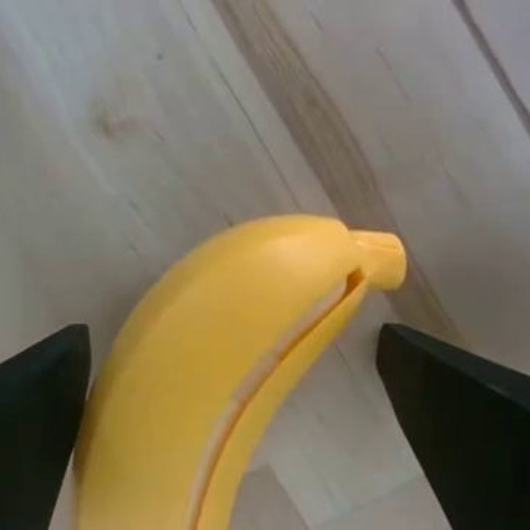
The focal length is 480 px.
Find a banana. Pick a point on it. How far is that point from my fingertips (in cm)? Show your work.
Where the fingertips would meet: at (250, 345), depth ≈ 10.9 cm
Banana: at (230, 329), depth ≈ 8.2 cm
Forward = object depth − fingertip depth = 8.2 − 10.9 = -2.7 cm
Right of the fingertips ≈ -0.6 cm
Down from the fingertips ≈ -0.7 cm
Total distance = √(forward² + right² + down²) = √((-2.7)² + (-0.6)² + (-0.7)²) = 2.9 cm
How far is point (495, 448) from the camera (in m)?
0.073
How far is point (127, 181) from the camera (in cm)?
10.8
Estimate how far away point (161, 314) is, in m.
0.085
